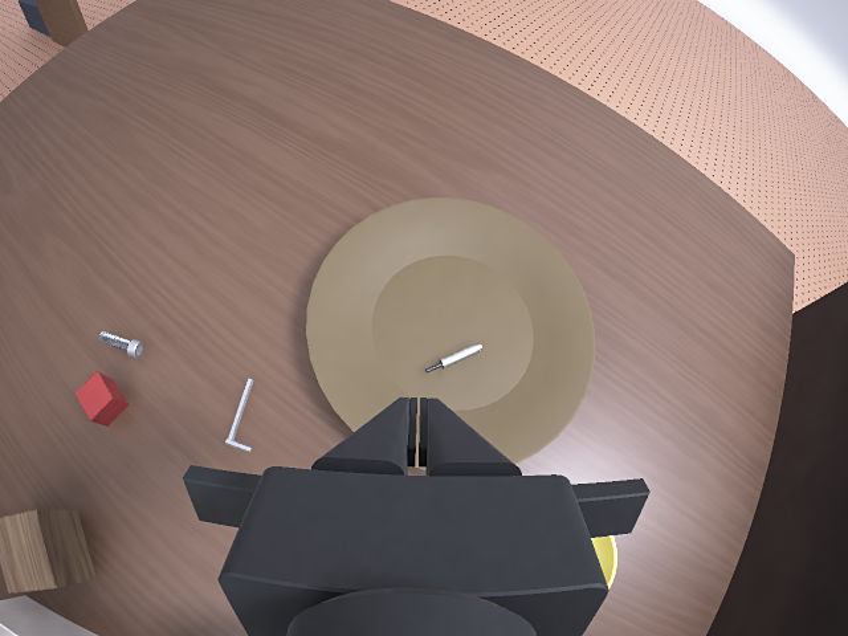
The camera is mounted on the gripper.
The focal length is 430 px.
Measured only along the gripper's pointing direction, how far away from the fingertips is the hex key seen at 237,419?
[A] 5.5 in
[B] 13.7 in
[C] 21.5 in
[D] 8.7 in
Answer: A
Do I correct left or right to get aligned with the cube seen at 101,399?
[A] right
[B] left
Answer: B
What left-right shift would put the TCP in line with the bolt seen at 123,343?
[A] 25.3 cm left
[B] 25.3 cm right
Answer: A
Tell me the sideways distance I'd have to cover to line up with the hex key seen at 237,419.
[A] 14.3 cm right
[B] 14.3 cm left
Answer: B
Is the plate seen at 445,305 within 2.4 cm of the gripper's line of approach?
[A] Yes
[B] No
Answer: B
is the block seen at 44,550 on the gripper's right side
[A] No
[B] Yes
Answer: A
